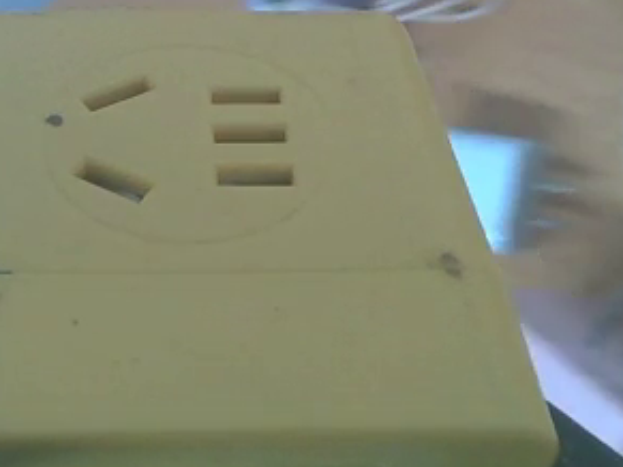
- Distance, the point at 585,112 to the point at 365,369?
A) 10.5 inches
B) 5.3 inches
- A
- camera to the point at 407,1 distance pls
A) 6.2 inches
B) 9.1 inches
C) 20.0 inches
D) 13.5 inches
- D
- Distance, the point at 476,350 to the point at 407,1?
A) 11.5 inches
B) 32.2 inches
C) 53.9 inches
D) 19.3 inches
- A
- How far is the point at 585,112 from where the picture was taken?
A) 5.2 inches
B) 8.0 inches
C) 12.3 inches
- C
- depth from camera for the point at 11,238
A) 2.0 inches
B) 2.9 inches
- B
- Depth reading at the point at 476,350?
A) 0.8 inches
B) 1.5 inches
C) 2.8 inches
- C
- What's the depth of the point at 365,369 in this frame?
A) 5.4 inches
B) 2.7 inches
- B
